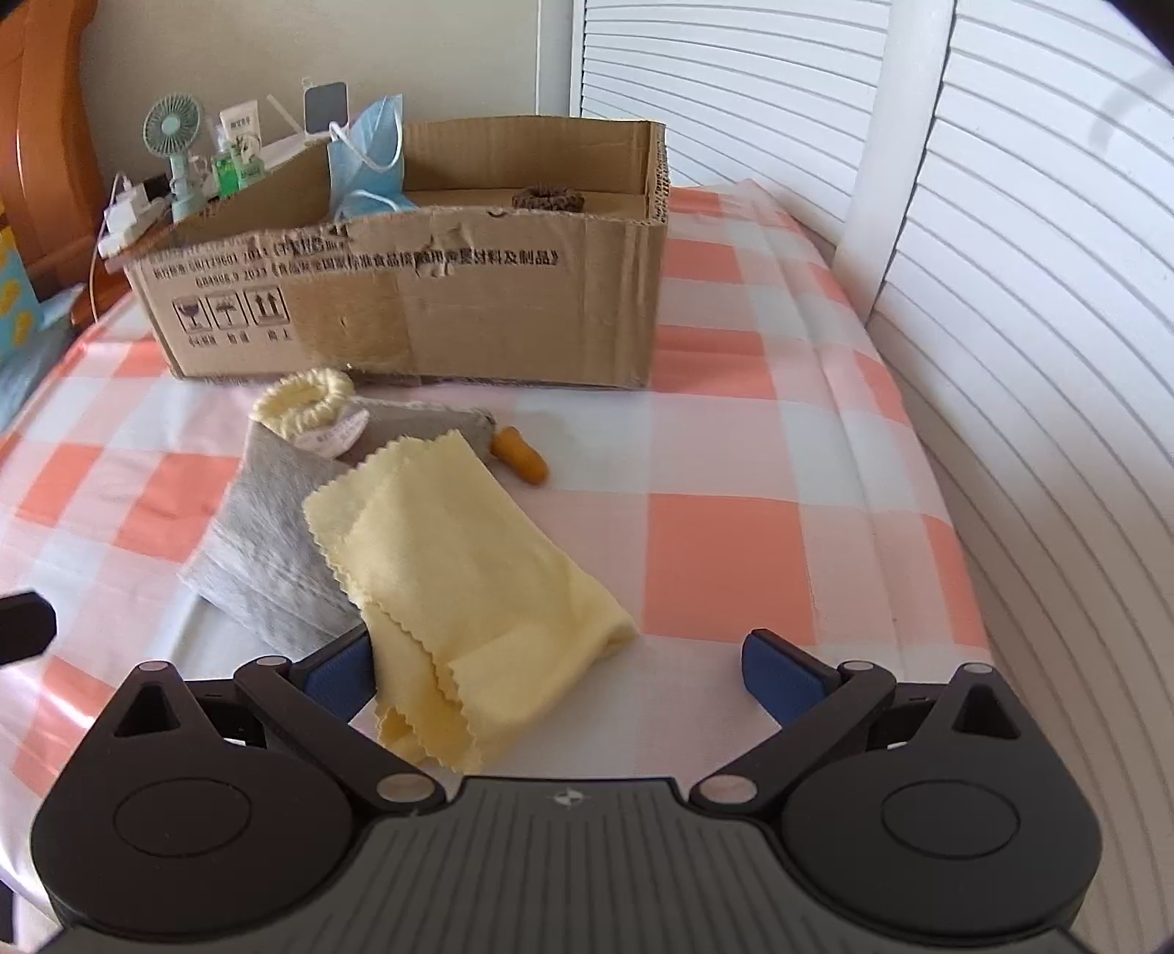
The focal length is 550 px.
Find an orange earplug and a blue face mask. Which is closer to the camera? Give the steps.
Orange earplug: at (522, 456), depth ≈ 19.3 cm
Blue face mask: at (371, 158), depth ≈ 27.7 cm
Compare the depths: 19.3 < 27.7
Closer to the camera: orange earplug
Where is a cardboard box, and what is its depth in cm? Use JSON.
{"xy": [514, 309], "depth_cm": 19.5}
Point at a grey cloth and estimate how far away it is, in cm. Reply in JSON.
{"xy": [272, 536], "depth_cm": 15.2}
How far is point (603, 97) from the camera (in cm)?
69.6
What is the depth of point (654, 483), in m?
0.195
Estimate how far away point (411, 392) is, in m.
0.228
